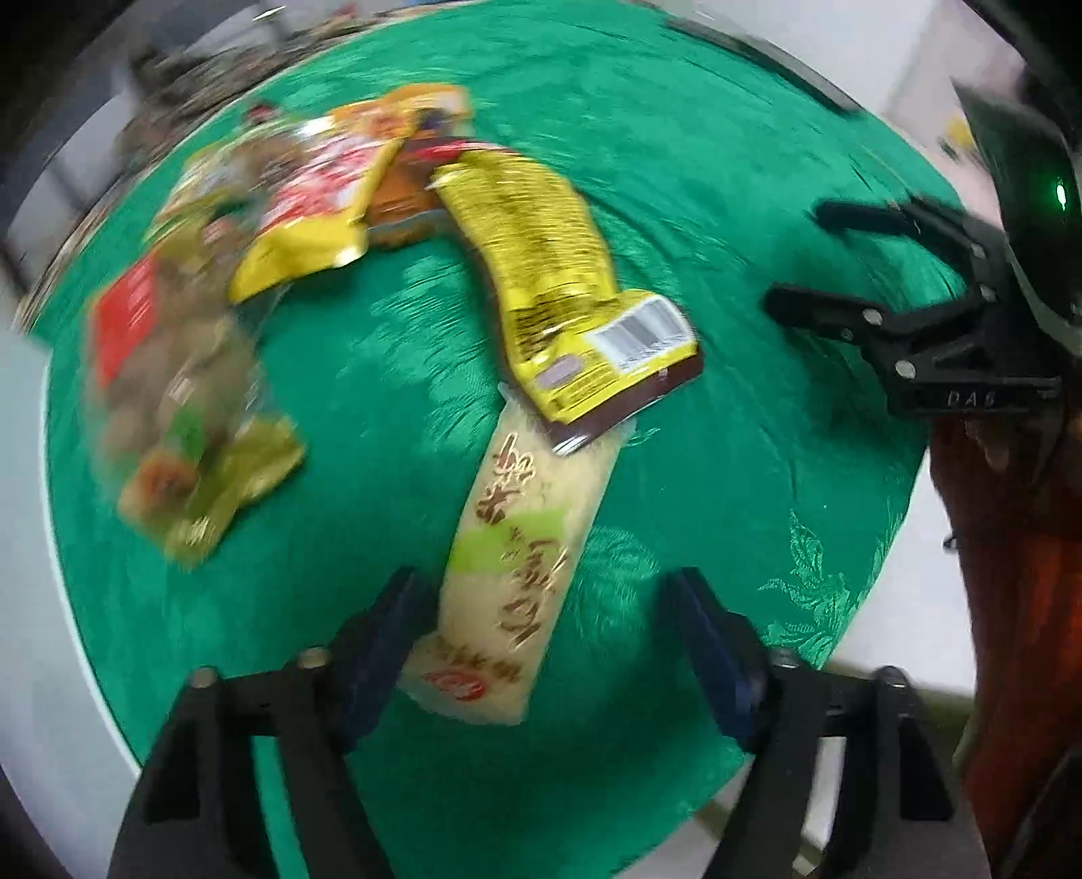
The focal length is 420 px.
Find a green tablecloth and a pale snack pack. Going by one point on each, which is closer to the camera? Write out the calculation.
Green tablecloth: at (711, 169), depth ≈ 17.1 cm
Pale snack pack: at (521, 562), depth ≈ 11.0 cm
Compare the depths: 11.0 < 17.1
Closer to the camera: pale snack pack
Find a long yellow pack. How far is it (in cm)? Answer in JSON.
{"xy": [548, 270], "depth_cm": 12.7}
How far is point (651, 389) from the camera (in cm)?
11.7
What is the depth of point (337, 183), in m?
0.13
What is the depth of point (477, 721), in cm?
10.5
